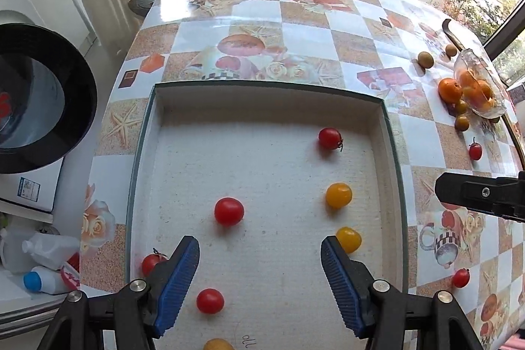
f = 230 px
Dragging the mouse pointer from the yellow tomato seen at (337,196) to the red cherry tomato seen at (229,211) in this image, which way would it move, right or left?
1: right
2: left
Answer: 2
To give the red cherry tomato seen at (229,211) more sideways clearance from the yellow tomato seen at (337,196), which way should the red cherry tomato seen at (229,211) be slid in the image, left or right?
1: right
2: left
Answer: 2
